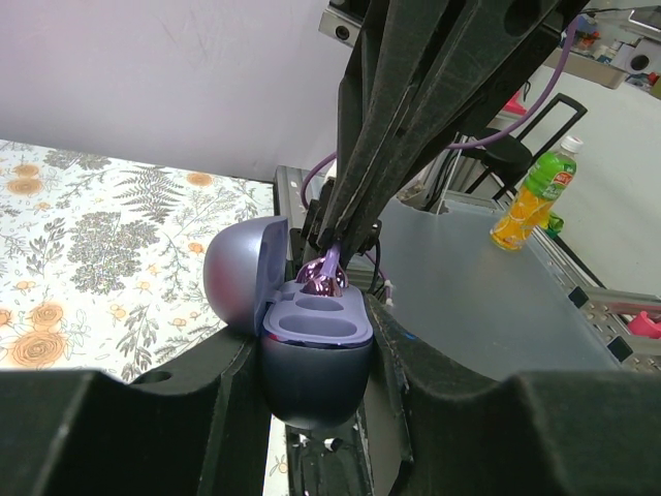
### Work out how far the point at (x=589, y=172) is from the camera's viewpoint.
~230.8 centimetres

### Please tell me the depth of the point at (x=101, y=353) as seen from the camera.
~39.2 centimetres

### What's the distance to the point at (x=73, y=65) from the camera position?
~59.8 centimetres

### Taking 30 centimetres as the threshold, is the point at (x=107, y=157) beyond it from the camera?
Yep

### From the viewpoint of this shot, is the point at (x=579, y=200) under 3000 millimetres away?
Yep

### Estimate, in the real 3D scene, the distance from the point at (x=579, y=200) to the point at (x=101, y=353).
~264.2 centimetres

